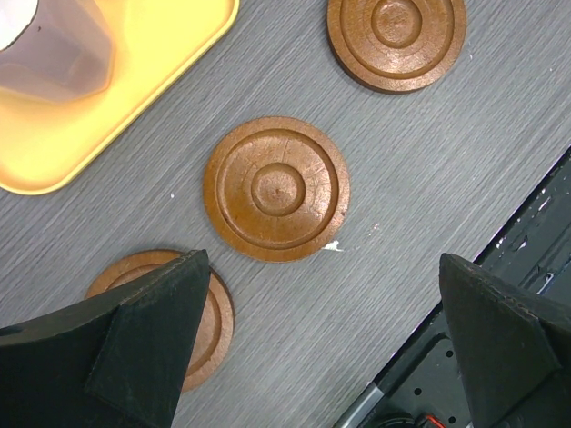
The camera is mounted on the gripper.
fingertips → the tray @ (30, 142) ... 10 inches
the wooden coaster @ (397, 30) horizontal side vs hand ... right
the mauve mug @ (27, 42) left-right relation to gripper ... left
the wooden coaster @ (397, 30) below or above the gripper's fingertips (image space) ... above
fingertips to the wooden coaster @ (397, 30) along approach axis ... 9 inches
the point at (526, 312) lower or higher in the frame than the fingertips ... lower
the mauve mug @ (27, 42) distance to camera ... 7 inches
